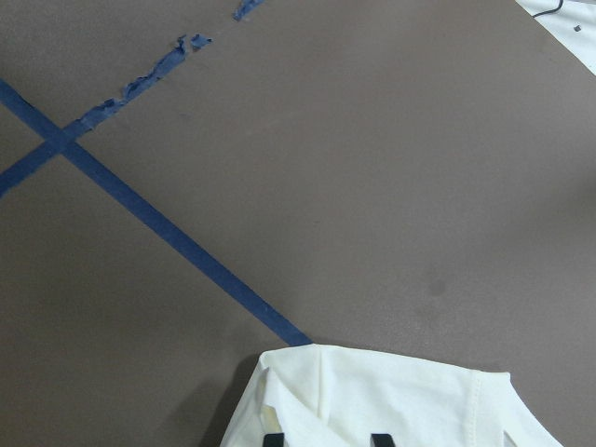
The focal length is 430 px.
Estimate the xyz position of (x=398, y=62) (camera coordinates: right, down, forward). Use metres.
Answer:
(0.077, -0.127, 0.337)

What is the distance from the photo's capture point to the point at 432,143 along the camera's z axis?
1.052ft

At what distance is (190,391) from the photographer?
0.212 m

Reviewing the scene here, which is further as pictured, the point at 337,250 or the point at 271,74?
the point at 271,74

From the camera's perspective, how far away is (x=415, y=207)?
0.296 meters

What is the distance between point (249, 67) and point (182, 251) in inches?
5.29

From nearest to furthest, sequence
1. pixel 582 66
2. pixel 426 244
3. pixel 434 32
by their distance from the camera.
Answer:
pixel 426 244
pixel 434 32
pixel 582 66

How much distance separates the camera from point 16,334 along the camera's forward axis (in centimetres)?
19.5

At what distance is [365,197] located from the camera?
0.285 metres

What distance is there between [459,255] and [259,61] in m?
0.189

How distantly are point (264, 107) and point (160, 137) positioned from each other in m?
0.070

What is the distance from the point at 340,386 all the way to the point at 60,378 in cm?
13.8

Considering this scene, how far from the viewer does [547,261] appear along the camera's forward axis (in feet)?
1.055

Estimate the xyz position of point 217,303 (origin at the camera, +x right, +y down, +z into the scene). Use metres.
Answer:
(-0.043, 0.041, 0.230)

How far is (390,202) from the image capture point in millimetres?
290

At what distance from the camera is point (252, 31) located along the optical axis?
0.299m

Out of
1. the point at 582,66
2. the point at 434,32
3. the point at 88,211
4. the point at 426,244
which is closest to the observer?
the point at 88,211

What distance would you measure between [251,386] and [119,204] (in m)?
0.118

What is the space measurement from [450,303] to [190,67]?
0.734 feet

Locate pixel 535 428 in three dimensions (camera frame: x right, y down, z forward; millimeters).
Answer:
(149, 128, 272)

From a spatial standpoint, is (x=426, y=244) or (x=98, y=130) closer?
(x=98, y=130)

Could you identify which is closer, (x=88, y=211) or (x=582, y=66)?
(x=88, y=211)

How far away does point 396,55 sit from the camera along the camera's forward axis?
1.111 feet
